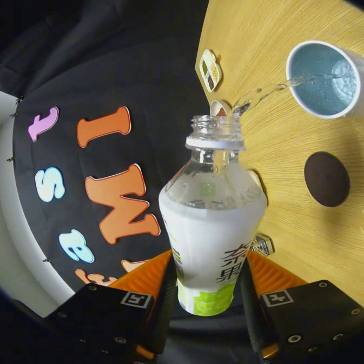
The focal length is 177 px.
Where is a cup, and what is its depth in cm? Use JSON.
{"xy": [334, 80], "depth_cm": 14.1}
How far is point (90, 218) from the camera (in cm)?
71.7
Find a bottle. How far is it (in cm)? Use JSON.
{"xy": [211, 229], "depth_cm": 7.8}
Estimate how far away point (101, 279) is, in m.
0.73
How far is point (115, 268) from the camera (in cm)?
73.2
